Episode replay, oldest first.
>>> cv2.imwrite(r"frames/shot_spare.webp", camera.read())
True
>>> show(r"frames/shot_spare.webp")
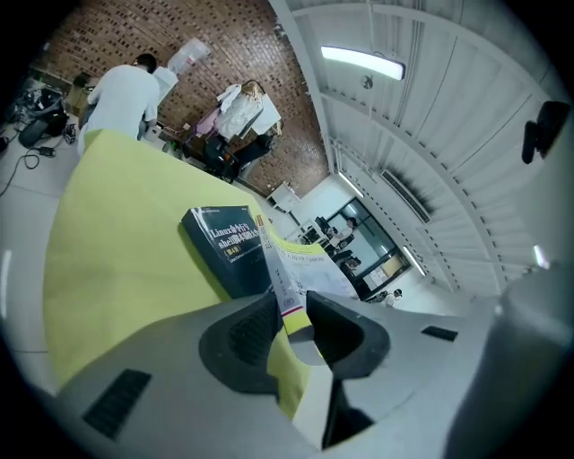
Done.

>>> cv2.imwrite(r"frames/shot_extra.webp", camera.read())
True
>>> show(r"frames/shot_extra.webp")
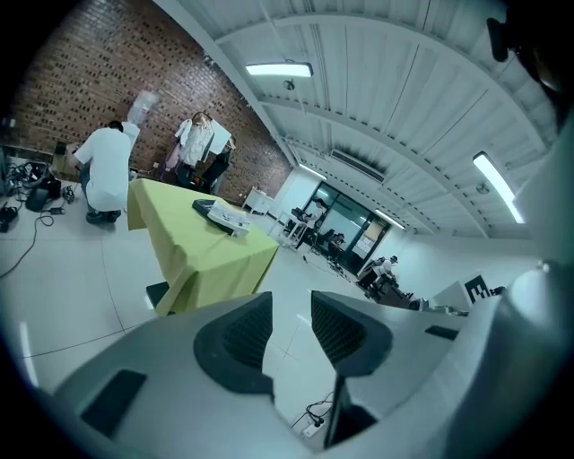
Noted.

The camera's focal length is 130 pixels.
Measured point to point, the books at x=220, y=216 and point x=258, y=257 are twenty-seven centimetres apart.
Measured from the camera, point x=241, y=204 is four hundred fifty centimetres away.
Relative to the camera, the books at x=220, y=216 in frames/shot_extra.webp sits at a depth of fifty-five centimetres.
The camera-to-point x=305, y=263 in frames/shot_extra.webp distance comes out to three hundred thirty-one centimetres.
